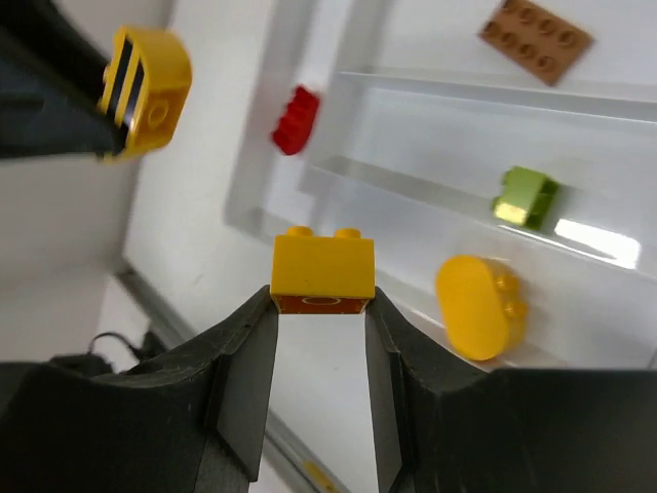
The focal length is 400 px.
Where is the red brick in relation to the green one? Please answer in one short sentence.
The red brick is to the left of the green one, in a different section of the white tray.
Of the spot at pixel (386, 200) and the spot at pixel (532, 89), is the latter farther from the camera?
No.
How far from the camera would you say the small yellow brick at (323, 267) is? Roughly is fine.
I'd estimate 5 in.
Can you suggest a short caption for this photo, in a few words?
Gripper holding a toy brick above a tray
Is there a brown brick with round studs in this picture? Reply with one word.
Yes
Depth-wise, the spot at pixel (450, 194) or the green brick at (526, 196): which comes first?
The green brick at (526, 196) is closer to the camera.
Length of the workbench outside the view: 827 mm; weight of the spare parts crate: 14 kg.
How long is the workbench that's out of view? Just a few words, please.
827 mm
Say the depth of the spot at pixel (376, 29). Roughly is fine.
Around 13 in.
